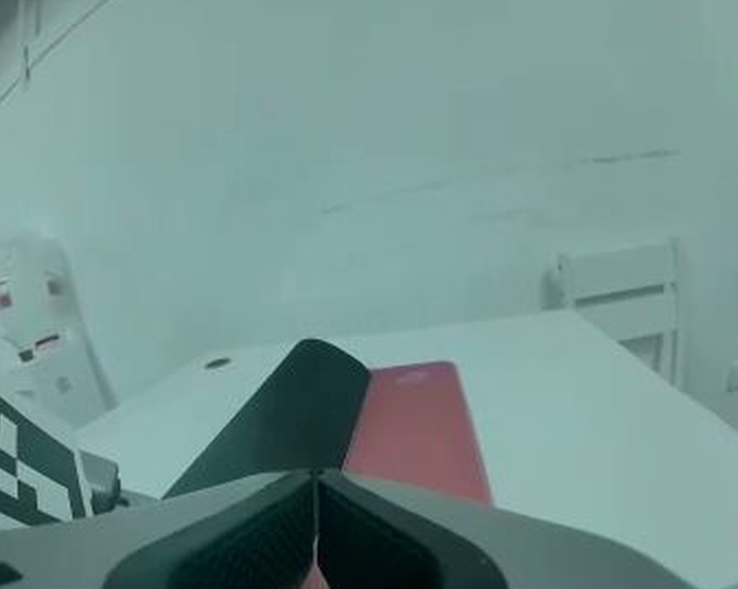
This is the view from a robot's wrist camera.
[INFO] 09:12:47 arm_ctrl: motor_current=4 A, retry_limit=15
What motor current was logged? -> The logged motor current was 4 A.
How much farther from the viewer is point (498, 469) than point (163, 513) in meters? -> 0.200 m
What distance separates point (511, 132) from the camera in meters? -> 0.762 m
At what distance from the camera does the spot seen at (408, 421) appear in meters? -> 0.368 m
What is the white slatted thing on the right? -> It looks like the back of a white chair.
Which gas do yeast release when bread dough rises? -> Yeast release carbon dioxide, which makes the dough rise.
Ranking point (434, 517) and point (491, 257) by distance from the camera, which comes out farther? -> Point (491, 257)
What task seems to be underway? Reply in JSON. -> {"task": "reaching toward or handling flat items on a table with a gripper"}
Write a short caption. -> A gripper points toward a dark item and a pinkish-red item in a pale, green-tinted room.
